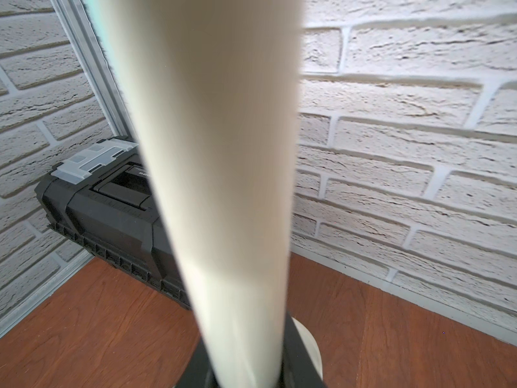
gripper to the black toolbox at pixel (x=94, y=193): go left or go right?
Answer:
Left.
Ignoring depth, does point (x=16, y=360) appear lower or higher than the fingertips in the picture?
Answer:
Lower.
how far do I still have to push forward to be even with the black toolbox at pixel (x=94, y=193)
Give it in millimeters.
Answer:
233 millimeters.
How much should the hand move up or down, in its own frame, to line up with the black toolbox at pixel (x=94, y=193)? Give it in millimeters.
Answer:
Down: 65 millimeters.
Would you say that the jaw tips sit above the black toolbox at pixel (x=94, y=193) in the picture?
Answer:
No.
